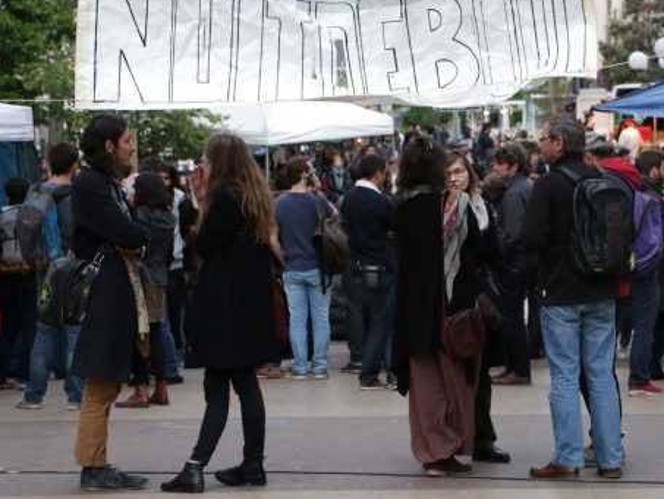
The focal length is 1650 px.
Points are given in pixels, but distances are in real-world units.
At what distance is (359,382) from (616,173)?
3.82 metres

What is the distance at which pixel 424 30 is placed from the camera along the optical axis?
1302cm

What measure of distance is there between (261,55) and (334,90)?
25.2 inches

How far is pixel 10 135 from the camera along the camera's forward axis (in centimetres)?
1453

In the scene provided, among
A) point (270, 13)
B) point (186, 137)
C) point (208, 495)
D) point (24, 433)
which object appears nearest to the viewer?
point (208, 495)

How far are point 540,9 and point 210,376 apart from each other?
5.47 meters

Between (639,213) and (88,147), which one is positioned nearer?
(88,147)

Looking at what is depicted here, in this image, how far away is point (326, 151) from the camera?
24.9m

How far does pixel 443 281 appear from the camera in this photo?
8995 mm

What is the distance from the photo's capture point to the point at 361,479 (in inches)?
353

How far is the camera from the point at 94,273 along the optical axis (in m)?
8.63

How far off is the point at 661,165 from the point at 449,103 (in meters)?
2.18

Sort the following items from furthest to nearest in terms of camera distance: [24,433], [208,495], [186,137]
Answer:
[186,137]
[24,433]
[208,495]

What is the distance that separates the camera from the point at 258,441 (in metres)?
8.66

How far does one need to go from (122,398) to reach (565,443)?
185 inches

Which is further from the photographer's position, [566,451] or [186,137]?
[186,137]

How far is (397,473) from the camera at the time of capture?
29.9ft

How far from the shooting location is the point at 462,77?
12898 mm

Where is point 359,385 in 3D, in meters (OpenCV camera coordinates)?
(0.22, 1.07, 12.98)

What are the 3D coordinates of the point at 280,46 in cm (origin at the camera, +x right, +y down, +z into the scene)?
(-40, -160, 1297)

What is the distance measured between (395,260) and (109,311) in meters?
4.75

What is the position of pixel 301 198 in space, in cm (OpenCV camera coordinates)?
(-26, -42, 1368)

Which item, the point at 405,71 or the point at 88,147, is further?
the point at 405,71
